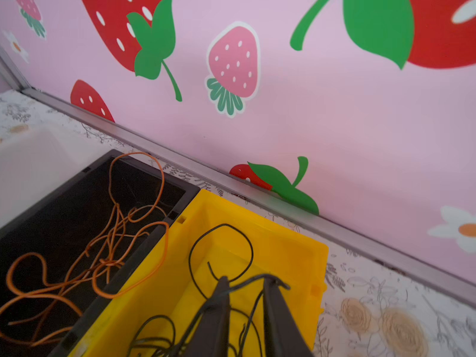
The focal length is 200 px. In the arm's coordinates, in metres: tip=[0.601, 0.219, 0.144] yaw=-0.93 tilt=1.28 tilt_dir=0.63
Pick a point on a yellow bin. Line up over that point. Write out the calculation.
Yellow bin: at (290, 255)
Spot straight below the gripper: (240, 340)
Error right in the picture ≈ 0.041 m
Error up in the picture ≈ 0.045 m
Picture right, in the arm's axes = (cos(yaw), sin(yaw)) = (cos(-0.93), sin(-0.93)) = (0.598, -0.802)
Picture up, in the arm's axes = (-sin(yaw), cos(yaw)) = (0.802, 0.598)
Move = error right · picture right + error up · picture up = 0.041 · (0.598, -0.802) + 0.045 · (0.802, 0.598) = (0.061, -0.006) m
New position = tip + move = (0.601, 0.219) + (0.061, -0.006) = (0.662, 0.213) m
Distance to move = √(0.061² + (-0.006)²) = 0.061 m
Lined up before the move (within 0.02 m)? 0.061 ≥ 0.02, so no
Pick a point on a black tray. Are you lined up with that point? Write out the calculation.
Black tray: at (54, 229)
Spot straight below the gripper: (240, 340)
Error right in the picture ≈ -0.175 m
Error up in the picture ≈ 0.071 m
Picture right, in the arm's axes = (cos(yaw), sin(yaw)) = (cos(-0.93), sin(-0.93)) = (0.598, -0.802)
Picture up, in the arm's axes = (-sin(yaw), cos(yaw)) = (0.802, 0.598)
Move = error right · picture right + error up · picture up = -0.175 · (0.598, -0.802) + 0.071 · (0.802, 0.598) = (-0.048, 0.183) m
New position = tip + move = (0.601, 0.219) + (-0.048, 0.183) = (0.553, 0.402) m
Distance to move = √((-0.048)² + 0.183²) = 0.189 m
Lined up (within 0.02 m)? 0.189 ≥ 0.02, so no
